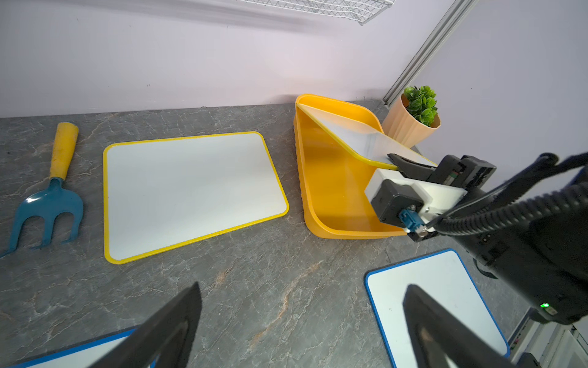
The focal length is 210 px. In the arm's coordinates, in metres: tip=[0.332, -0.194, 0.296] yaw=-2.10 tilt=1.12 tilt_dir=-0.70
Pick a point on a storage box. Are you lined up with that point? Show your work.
Storage box: at (318, 178)
Going straight down, the gripper lands at: (238, 327)
Error right in the image ≈ 0.144 m
Error up in the image ≈ 0.279 m
Image right, in the arm's axes = (cos(yaw), sin(yaw)) = (cos(-2.10), sin(-2.10)) = (-0.505, -0.863)
Image up, in the arm's axes = (-sin(yaw), cos(yaw)) = (0.863, -0.505)
Move = error right × image right + error up × image up = 0.144 × (-0.505, -0.863) + 0.279 × (0.863, -0.505) = (0.168, -0.265) m
Target = tip + move = (0.332, -0.194) + (0.168, -0.265) = (0.500, -0.459) m
Length of the move = √(0.168² + (-0.265)²) = 0.314 m
Lined up (within 0.02 m)? 0.314 ≥ 0.02, so no
